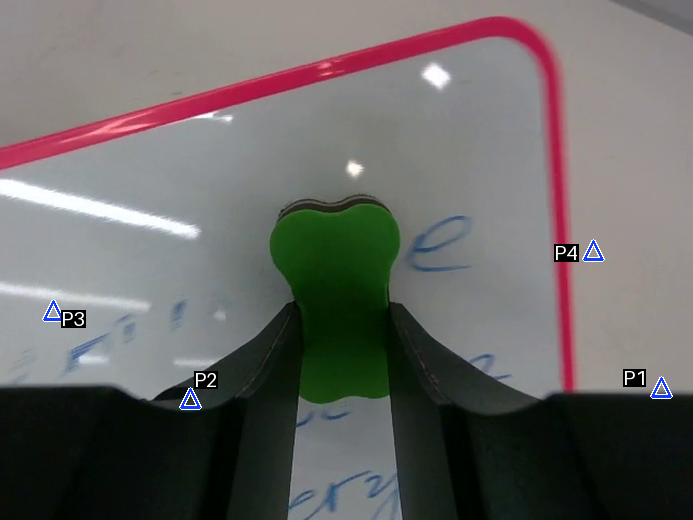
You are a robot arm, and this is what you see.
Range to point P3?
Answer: 0.147 m
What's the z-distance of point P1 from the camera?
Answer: 0.281 m
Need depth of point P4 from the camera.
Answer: 0.264 m
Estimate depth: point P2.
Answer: 0.068 m
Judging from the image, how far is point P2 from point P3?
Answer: 0.111 m
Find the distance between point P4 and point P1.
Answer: 0.109 m
